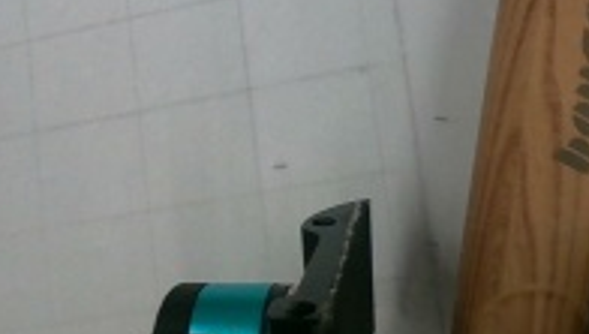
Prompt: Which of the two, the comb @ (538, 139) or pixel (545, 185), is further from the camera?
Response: I can't find the comb in this picture.

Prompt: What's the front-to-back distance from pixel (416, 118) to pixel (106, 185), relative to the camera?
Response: 2.2 cm

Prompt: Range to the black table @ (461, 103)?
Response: I can't tell, because I don't see any black table.

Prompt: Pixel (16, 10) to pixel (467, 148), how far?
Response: 9.9 cm

